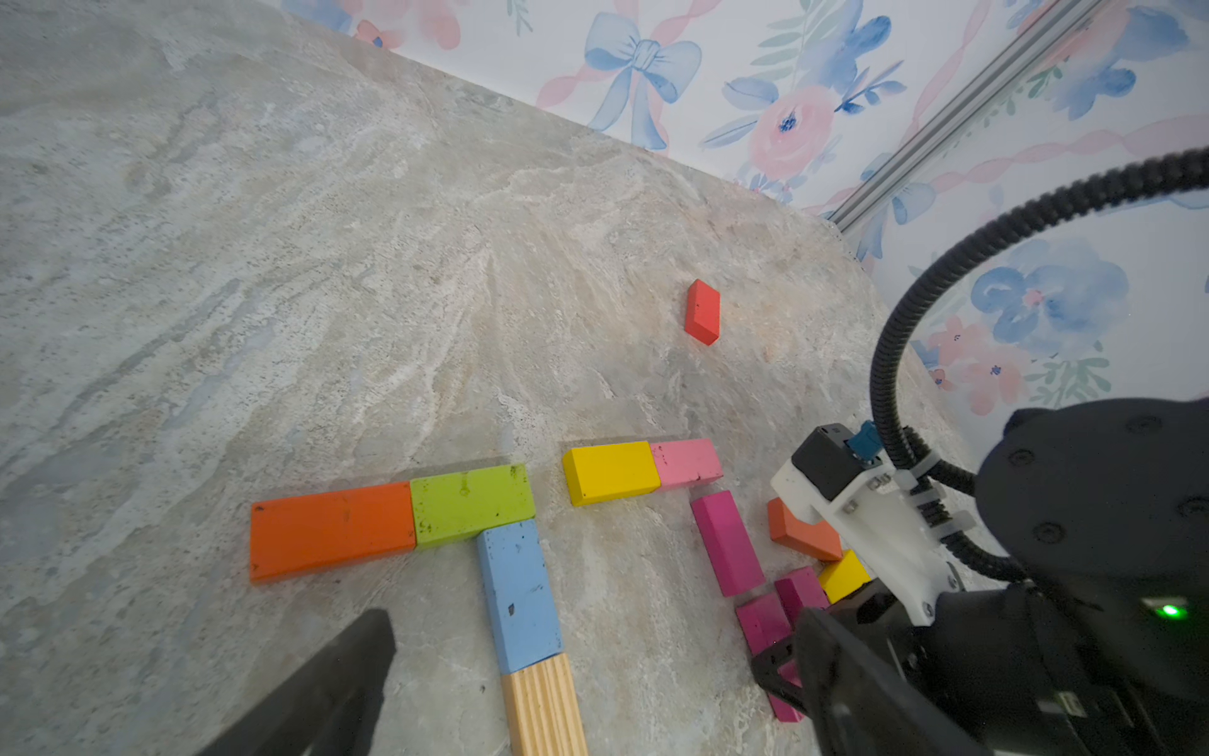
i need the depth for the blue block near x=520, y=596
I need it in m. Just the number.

0.20

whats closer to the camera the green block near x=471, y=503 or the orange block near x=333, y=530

orange block

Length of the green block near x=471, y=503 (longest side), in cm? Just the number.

6

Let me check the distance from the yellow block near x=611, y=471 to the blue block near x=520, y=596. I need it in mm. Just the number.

84

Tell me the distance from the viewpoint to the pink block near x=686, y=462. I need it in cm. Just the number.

29

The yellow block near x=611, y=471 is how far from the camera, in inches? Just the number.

10

